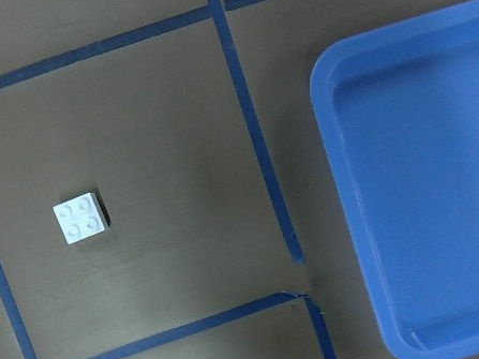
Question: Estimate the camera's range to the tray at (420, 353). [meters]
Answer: 0.390

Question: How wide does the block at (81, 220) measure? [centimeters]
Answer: 3.7

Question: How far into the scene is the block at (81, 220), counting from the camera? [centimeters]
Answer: 39.9

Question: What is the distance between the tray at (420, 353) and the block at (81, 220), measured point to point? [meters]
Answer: 0.288

